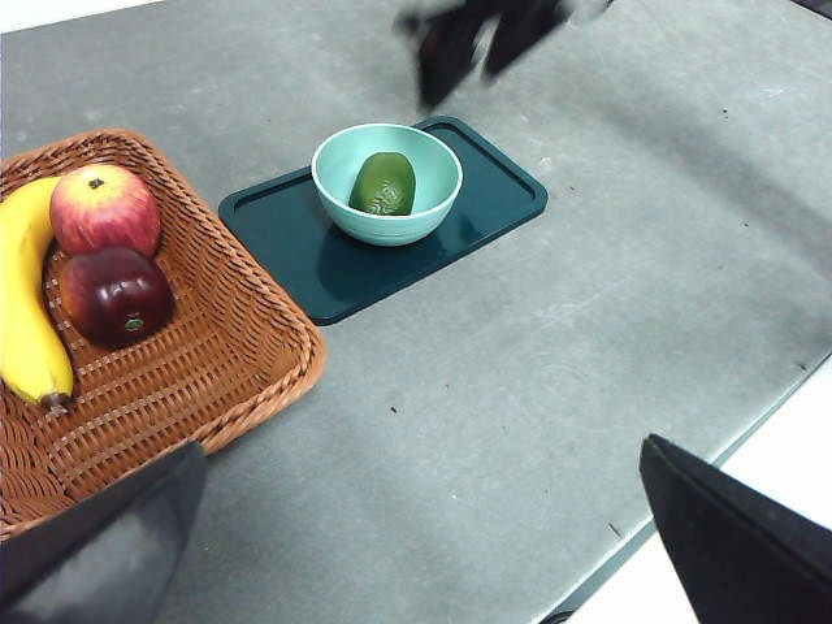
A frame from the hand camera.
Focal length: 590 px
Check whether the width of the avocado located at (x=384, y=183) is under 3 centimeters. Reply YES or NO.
NO

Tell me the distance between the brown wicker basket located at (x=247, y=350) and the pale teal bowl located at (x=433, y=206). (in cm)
19.5 centimeters

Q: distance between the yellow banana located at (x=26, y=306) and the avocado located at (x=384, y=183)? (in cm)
26.0 centimeters

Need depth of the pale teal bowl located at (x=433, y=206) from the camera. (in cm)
49.4 centimeters

